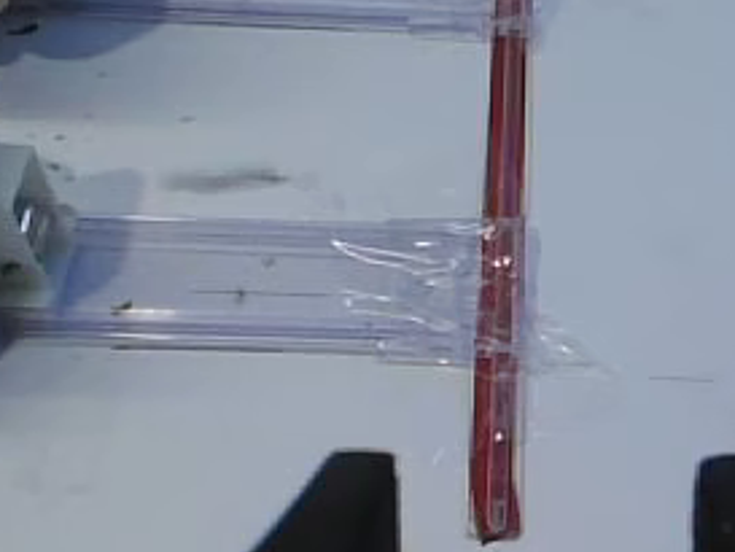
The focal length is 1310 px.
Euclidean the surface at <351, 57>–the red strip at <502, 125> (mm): 50
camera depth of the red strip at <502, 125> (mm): 367
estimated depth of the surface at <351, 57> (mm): 384
